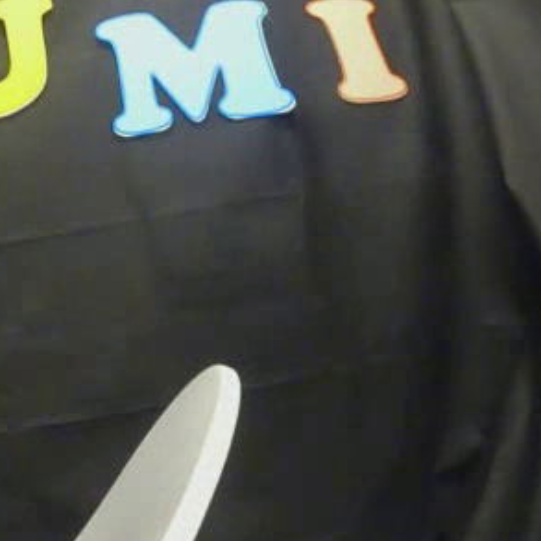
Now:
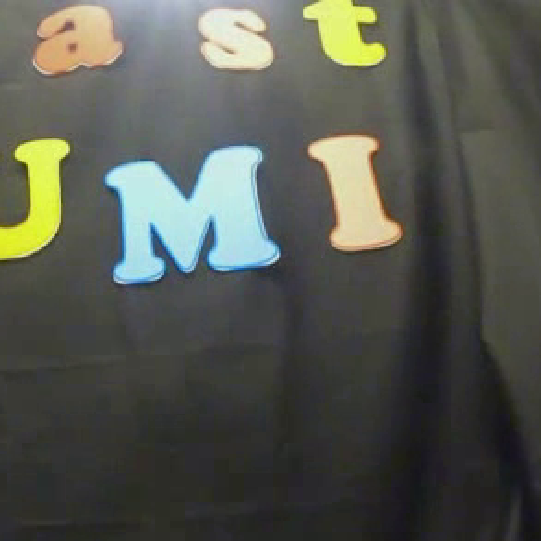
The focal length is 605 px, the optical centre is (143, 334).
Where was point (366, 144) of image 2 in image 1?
[363, 6]
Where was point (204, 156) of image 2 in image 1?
[203, 8]
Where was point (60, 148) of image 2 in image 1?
[40, 3]
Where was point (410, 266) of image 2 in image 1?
[419, 120]
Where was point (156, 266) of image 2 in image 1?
[161, 117]
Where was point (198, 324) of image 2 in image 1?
[213, 176]
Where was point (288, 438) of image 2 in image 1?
[317, 298]
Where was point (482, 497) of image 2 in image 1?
[512, 351]
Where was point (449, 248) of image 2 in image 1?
[453, 105]
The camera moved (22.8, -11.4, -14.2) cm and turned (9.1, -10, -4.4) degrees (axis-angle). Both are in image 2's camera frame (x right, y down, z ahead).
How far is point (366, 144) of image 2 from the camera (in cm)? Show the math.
In image 1: (363, 6)
Lens distortion: too large to triangulate
Depth by eye ≈ 123.5 cm
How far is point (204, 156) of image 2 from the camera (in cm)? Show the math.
In image 1: (203, 8)
Lens distortion: too large to triangulate
Depth by eye ≈ 129.1 cm
